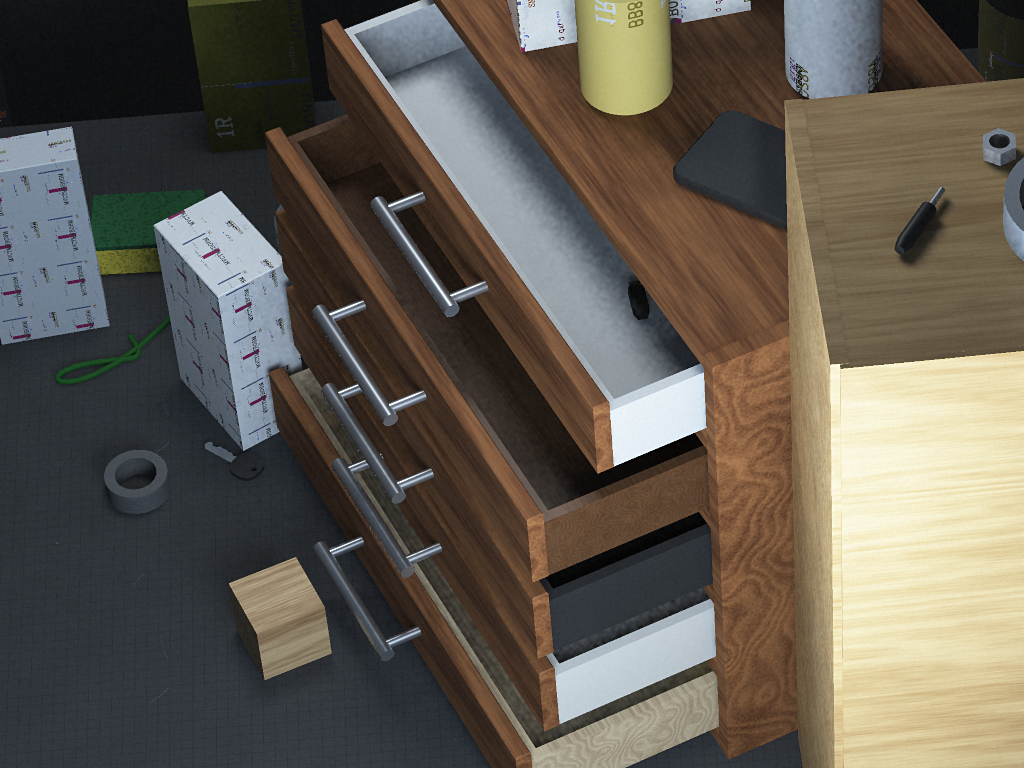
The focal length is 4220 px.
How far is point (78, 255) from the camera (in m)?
3.278
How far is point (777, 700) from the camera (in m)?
2.992
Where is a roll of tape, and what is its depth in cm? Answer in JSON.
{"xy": [134, 467], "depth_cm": 322.7}
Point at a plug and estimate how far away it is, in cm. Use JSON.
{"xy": [638, 300], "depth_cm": 284.8}
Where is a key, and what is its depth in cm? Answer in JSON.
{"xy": [239, 462], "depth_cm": 323.1}
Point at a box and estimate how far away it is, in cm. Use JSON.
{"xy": [227, 314], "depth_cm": 313.4}
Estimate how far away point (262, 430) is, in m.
3.240
